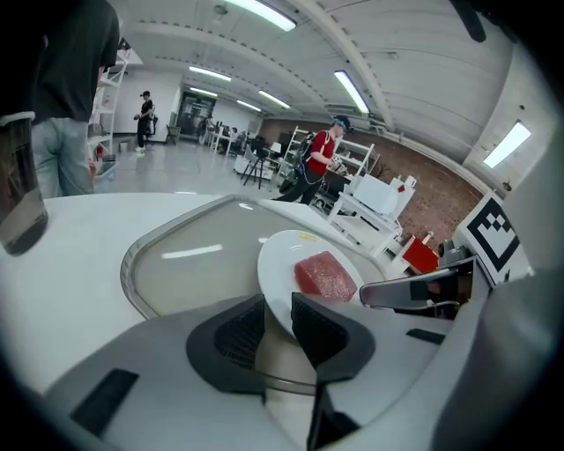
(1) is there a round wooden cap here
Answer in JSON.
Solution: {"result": false}
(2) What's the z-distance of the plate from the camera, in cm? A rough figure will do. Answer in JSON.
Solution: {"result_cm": 17}
